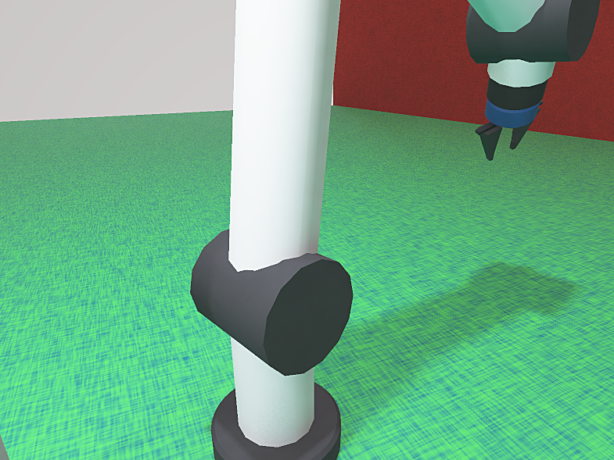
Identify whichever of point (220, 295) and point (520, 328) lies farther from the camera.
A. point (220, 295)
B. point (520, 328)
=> B
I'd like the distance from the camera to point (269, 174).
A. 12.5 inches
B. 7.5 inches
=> A
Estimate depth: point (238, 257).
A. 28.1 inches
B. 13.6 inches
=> B
